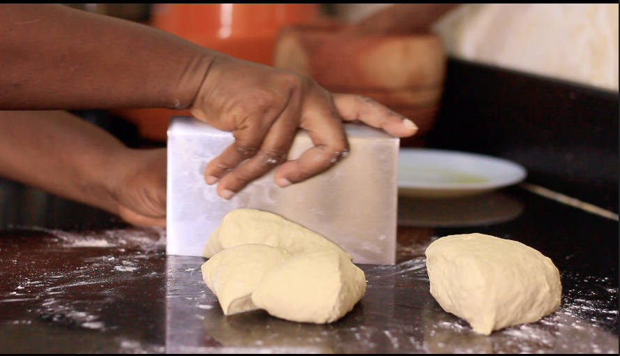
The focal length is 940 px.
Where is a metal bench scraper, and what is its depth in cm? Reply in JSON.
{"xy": [307, 202], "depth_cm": 65.3}
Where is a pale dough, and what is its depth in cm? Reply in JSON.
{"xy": [280, 269], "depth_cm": 56.4}
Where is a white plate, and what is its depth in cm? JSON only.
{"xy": [452, 172], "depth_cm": 87.8}
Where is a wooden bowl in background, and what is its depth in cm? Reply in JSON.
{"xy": [370, 67], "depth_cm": 91.2}
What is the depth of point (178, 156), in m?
0.651
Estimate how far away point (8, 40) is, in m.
0.596
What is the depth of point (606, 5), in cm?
80.6
